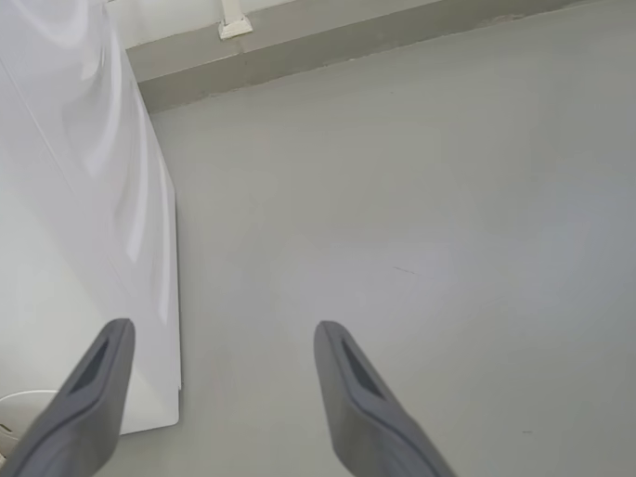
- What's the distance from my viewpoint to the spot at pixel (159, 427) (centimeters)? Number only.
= 39
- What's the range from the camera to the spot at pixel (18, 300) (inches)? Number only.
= 10
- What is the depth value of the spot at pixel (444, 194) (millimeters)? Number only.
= 608
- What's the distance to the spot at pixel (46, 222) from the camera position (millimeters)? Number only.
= 217
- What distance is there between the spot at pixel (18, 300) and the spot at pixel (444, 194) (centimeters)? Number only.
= 50
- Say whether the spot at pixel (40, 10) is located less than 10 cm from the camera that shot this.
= No
